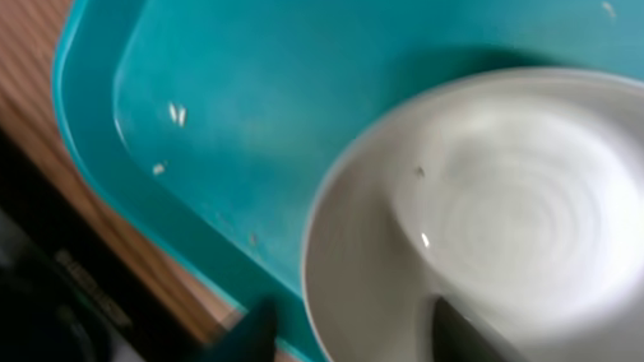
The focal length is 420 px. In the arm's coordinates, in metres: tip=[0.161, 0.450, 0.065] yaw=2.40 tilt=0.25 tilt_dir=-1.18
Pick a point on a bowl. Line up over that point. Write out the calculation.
Bowl: pixel (547, 195)
Spot straight below the gripper: (385, 218)
Error right in the image ≈ 0.051 m
Error up in the image ≈ 0.011 m
Image right, in the arm's axes = (cos(yaw), sin(yaw)) = (cos(2.40), sin(2.40)) = (-0.737, 0.675)
Image up, in the arm's axes = (-sin(yaw), cos(yaw)) = (-0.675, -0.737)
Move = error right * image right + error up * image up = 0.051 * (-0.737, 0.675) + 0.011 * (-0.675, -0.737) = (-0.045, 0.026) m
New position = tip + move = (0.161, 0.450) + (-0.045, 0.026) = (0.116, 0.476) m
Distance to move = sqrt((-0.045)^2 + 0.026^2) = 0.052 m
Lined up before the move (within 0.02 m)? 0.052 >= 0.02, so no
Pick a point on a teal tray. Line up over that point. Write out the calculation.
Teal tray: pixel (274, 35)
Spot straight below the gripper: (385, 218)
Error right in the image ≈ -0.045 m
Error up in the image ≈ 0.059 m
Image right, in the arm's axes = (cos(yaw), sin(yaw)) = (cos(2.40), sin(2.40)) = (-0.737, 0.675)
Image up, in the arm's axes = (-sin(yaw), cos(yaw)) = (-0.675, -0.737)
Move = error right * image right + error up * image up = -0.045 * (-0.737, 0.675) + 0.059 * (-0.675, -0.737) = (-0.007, -0.074) m
New position = tip + move = (0.161, 0.450) + (-0.007, -0.074) = (0.154, 0.376) m
Distance to move = sqrt((-0.007)^2 + (-0.074)^2) = 0.074 m
Lined up before the move (within 0.02 m)? 0.074 >= 0.02, so no
